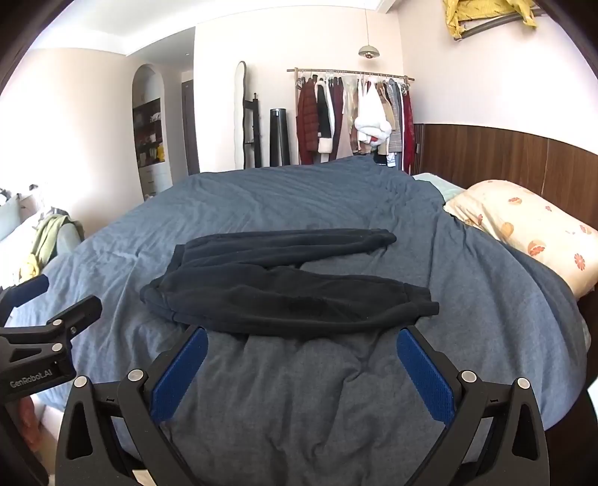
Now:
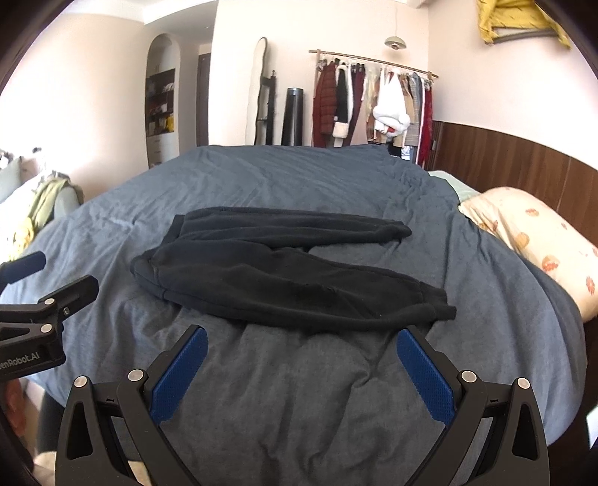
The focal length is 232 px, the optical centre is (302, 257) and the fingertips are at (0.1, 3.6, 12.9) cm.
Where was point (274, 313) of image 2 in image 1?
[271, 324]
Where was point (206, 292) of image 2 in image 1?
[211, 311]
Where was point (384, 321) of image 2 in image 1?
[371, 322]
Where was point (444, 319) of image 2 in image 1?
[428, 315]
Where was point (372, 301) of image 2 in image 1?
[359, 305]
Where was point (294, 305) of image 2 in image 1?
[288, 316]
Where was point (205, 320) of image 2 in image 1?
[211, 336]
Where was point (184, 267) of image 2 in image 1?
[189, 292]
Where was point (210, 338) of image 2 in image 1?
[217, 349]
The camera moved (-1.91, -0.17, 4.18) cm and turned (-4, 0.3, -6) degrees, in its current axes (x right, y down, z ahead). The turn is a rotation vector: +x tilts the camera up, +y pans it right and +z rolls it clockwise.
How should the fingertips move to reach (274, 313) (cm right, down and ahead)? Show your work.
Match in image 1: (271, 324)
Lens distortion: small
With the camera's turn undone = (271, 324) rotated by (4, -0.3, 6) degrees = (264, 303)
Shift in x = 264 - 274 = -10 px
Pixels from centre = 264 - 302 = -38 px
Depth = (focal length · move right - pixels from centre · move ahead) / shift = (232 · (-1.91) - (-38) · 4.18) / (-10) = (-443.12 - (-158.84)) / (-10) = -284.28 / (-10) = 28.4 cm
Right of the camera ≈ -3.6 cm
Down from the camera ≈ 7.0 cm
From the fingertips = (right, down, depth) - fingertips = (-3.6, 7.0, 28.4) - (0.1, 3.6, 12.9) = (-3.7, 3.4, 15.5) cm
Between the fingers? no
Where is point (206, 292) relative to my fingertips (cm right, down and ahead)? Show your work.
Match in image 1: (211, 311)
Lens distortion: small
With the camera's turn undone = (211, 311) rotated by (4, -0.3, 6) degrees = (206, 285)
Shift in y = 285 - 292 = -7 px, too small to triangulate
Depth by eye ≈ 28.7 cm
Right of the camera ≈ -12.8 cm
Down from the camera ≈ 4.7 cm
From the fingertips = (right, down, depth) - fingertips = (-12.8, 4.7, 28.7) - (0.1, 3.6, 12.9) = (-12.9, 1.1, 15.8) cm
Between the fingers? no
